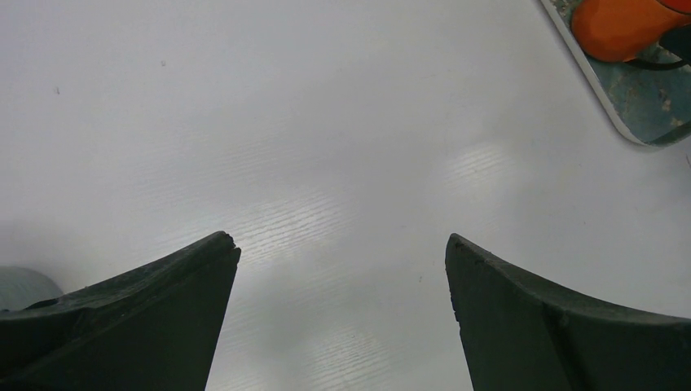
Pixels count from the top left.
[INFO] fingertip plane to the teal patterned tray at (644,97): 26.2 cm
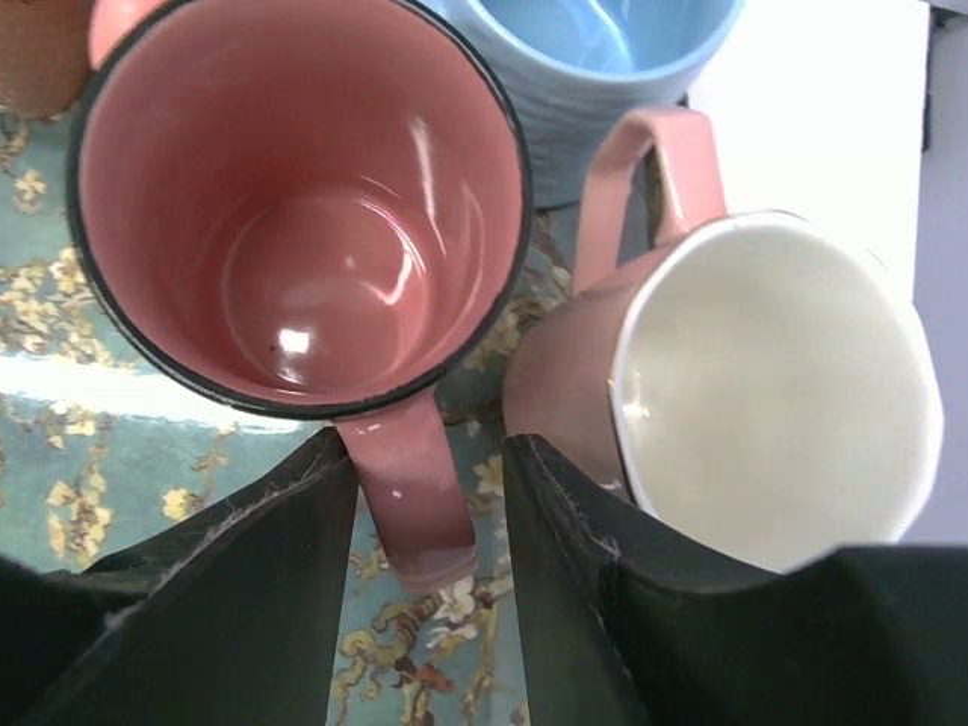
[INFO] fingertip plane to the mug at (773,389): 3.0 cm
